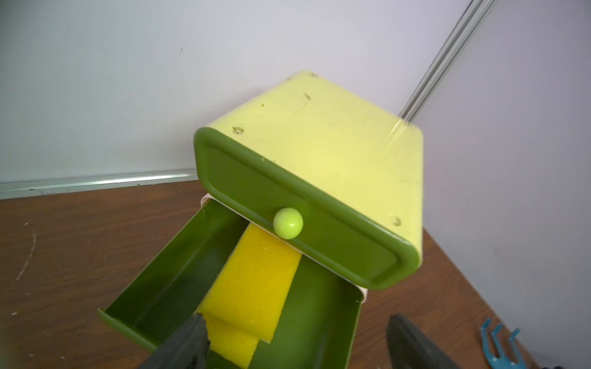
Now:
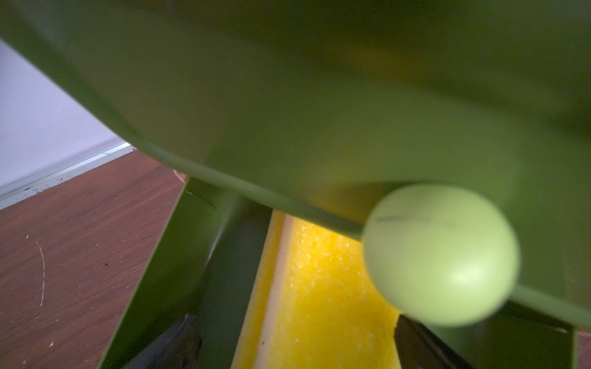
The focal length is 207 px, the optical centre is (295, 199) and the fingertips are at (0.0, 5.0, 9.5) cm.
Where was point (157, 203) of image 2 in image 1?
[148, 224]
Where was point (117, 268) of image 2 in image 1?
[99, 263]
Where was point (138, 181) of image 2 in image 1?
[138, 206]
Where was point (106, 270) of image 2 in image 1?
[89, 262]
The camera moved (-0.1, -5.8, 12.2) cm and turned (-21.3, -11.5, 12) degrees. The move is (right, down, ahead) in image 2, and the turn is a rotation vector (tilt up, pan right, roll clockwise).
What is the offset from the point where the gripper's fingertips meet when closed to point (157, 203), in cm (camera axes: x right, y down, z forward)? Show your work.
Same point in image 1: (148, 224)
Lens distortion: small
With the camera's turn undone = (148, 224) rotated by (21.3, 11.5, -12) degrees = (203, 171)
Shift in x = 203 - 157 = 46 px
Pixels from centre = 203 - 295 = -92 px
Depth = (focal length * move right - pixels from centre * move ahead) / shift = (207 * (-0.1) - (-92) * 12.2) / 46 = (-20.7 - (-1122.4)) / 46 = 1101.7 / 46 = 23.9 cm
Right of the camera = (x - centre x) * depth / focal length = (157 - 295) * 23.9 / 207 = -15.9 cm
Down from the camera = (y - centre y) * depth / focal length = (203 - 199) * 23.9 / 207 = 0.5 cm
From the fingertips = (right, down, depth) - fingertips = (-15.9, 0.5, 23.9) - (0.0, 5.0, 9.5) = (-15.9, -4.5, 14.4) cm
Is that point where the fingertips would close? no
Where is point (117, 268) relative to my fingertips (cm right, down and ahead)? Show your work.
Same point in image 1: (99, 263)
Lens distortion: small
With the camera's turn undone = (99, 263) rotated by (21.3, 11.5, -12) degrees = (181, 209)
Shift in x = 181 - 117 = 64 px
Pixels from centre = 181 - 295 = -114 px
Depth = (focal length * move right - pixels from centre * move ahead) / shift = (207 * (-0.1) - (-114) * 12.2) / 64 = (-20.7 - (-1390.8)) / 64 = 1370.1 / 64 = 21.4 cm
Right of the camera: about -18.4 cm
Down from the camera: about 6.6 cm
From the fingertips = (right, down, depth) - fingertips = (-18.4, 6.6, 21.4) - (0.0, 5.0, 9.5) = (-18.4, 1.6, 11.9) cm
Is that point where the fingertips would close? no
